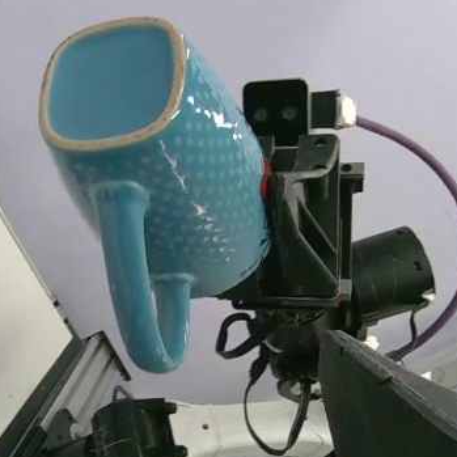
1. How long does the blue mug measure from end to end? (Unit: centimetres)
About 11.4 centimetres
